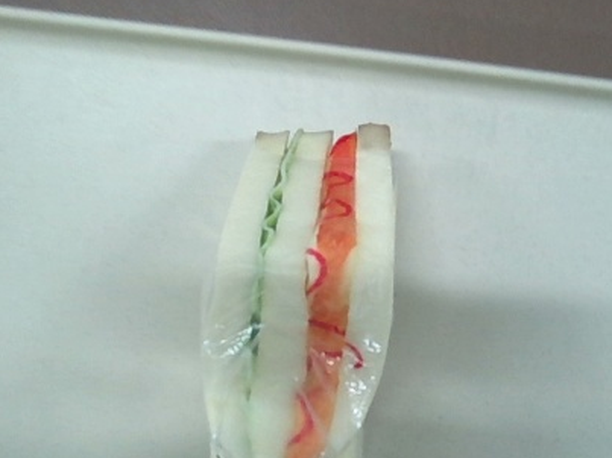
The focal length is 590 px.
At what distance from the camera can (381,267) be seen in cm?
14.0

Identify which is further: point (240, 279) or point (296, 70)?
point (296, 70)

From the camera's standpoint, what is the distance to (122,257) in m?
0.230

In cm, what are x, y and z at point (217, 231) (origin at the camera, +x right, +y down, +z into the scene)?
(-3.4, 0.1, 22.9)

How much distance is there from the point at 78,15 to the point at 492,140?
0.160 m

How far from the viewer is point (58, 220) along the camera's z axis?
0.751ft

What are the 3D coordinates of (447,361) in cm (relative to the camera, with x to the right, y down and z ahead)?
(5.7, 5.4, 23.2)

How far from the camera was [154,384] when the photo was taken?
0.766 feet

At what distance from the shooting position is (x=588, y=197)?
22.9cm

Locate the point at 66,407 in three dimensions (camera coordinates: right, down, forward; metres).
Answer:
(-0.096, 0.072, 0.234)

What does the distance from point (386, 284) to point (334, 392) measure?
0.093ft

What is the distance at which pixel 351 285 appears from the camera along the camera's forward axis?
137mm

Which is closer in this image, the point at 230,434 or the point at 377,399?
the point at 230,434

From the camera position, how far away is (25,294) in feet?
0.758

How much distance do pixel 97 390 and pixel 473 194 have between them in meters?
0.167

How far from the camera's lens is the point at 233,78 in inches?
8.89

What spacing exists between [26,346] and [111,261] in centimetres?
4.9

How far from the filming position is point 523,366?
233 millimetres

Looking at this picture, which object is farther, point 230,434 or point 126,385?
point 126,385

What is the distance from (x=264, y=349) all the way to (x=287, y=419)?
0.016 metres

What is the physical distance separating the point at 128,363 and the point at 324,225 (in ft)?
0.415
